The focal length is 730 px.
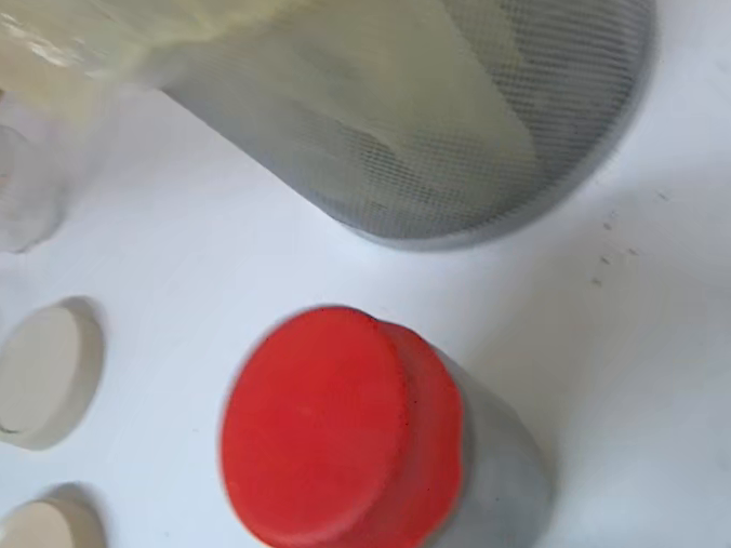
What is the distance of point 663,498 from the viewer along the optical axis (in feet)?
0.899

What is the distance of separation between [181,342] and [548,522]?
22.6 centimetres

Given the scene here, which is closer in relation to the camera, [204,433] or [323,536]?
[323,536]

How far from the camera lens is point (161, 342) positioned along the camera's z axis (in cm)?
43.1

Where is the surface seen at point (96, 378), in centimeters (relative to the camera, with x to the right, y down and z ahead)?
(-16.0, 5.6, 44.4)

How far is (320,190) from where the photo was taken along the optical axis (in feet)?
1.075

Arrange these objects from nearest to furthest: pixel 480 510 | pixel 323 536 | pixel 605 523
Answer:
pixel 323 536 < pixel 480 510 < pixel 605 523

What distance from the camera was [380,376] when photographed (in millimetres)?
207

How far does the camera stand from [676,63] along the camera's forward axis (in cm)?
33.3

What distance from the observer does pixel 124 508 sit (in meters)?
0.400

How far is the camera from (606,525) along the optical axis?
11.06 inches

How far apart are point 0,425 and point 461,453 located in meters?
0.350

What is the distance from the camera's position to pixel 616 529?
27.9 centimetres

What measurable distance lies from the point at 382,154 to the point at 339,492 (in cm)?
14.1

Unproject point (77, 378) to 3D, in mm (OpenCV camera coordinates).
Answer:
(-168, 55, 437)

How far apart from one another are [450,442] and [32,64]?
153 millimetres

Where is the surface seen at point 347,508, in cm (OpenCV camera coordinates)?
(-0.4, 5.6, 19.7)

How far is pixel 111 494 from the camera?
408 mm

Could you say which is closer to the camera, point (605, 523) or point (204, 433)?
point (605, 523)

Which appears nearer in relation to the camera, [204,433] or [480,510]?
[480,510]

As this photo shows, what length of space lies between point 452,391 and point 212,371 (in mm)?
212

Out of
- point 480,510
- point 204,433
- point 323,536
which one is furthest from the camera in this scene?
point 204,433

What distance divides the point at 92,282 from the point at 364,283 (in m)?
0.209
